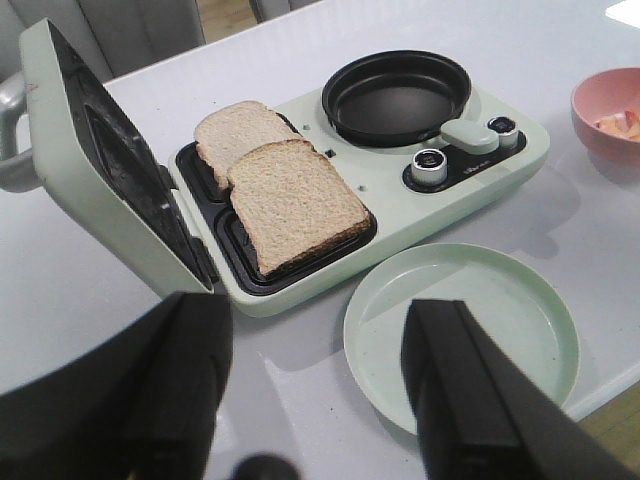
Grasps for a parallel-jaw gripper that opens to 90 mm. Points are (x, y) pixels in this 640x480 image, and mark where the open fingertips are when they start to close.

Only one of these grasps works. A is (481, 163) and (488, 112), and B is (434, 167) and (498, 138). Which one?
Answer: B

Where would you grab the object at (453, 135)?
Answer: [[436, 172], [504, 140]]

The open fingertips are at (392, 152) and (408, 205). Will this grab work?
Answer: No

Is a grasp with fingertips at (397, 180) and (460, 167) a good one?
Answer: No

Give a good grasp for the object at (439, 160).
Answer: [[417, 147], [434, 202]]

